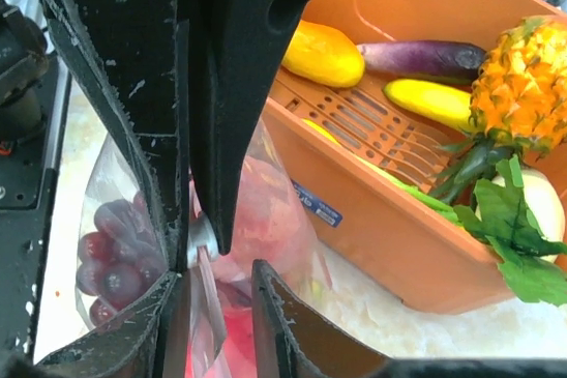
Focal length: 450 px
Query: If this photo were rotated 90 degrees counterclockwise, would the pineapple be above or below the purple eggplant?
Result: Above
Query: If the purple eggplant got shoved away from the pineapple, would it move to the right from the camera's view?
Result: No
